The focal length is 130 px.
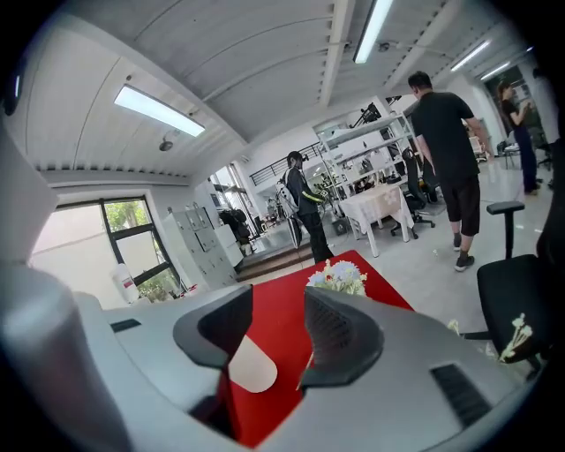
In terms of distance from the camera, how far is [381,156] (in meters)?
1.91

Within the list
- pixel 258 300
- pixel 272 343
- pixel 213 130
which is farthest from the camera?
pixel 213 130

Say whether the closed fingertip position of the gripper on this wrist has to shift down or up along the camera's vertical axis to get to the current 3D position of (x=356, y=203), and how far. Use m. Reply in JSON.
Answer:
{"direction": "up", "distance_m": 0.282}

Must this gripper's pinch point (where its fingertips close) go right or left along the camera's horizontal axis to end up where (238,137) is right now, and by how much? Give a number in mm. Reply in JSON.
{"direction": "left", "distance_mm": 795}

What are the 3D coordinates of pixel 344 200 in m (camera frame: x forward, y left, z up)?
(2.059, -1.066, 0.356)

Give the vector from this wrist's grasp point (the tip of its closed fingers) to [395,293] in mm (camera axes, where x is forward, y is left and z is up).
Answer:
(156, -310, -135)

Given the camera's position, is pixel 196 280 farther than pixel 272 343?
Yes

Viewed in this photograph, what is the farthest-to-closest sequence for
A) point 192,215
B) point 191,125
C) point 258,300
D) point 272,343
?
point 192,215 > point 191,125 > point 258,300 > point 272,343

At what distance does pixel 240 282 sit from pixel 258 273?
545 millimetres

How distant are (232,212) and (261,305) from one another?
11.663 feet

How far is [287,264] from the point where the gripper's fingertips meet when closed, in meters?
2.56

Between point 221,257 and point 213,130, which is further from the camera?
point 221,257

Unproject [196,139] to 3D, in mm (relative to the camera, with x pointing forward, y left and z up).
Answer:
(2014, 1554, 1537)

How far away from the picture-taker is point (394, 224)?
1978mm

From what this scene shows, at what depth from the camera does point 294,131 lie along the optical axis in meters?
7.37

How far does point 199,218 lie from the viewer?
105.66 inches

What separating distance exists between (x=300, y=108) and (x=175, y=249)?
153.85 inches

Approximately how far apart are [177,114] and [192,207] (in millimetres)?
2029

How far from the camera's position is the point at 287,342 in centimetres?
27.9

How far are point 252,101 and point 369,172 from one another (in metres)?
2.38

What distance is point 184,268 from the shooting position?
220.7 centimetres

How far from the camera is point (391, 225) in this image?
2002 mm

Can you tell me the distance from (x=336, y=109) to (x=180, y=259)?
471.2cm

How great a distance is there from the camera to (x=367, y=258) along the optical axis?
5.348 ft

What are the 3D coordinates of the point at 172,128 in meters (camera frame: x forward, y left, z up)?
(1.432, 1.620, 1.420)

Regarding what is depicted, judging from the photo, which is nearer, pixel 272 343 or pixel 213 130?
pixel 272 343

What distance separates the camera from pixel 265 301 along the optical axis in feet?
1.65
